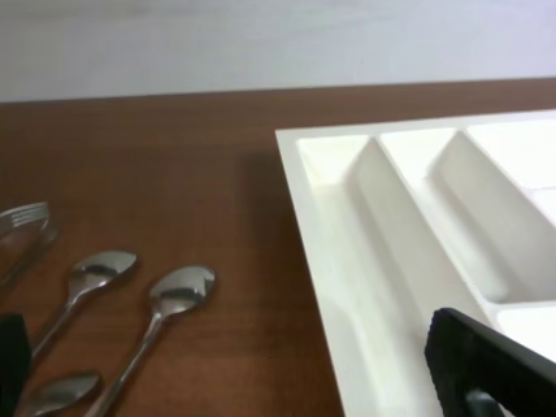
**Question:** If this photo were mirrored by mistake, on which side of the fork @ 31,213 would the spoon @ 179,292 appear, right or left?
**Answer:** left

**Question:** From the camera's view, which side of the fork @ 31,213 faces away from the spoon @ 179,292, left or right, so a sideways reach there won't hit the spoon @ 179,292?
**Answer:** left

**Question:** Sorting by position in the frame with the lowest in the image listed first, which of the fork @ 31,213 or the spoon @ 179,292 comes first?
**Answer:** the spoon

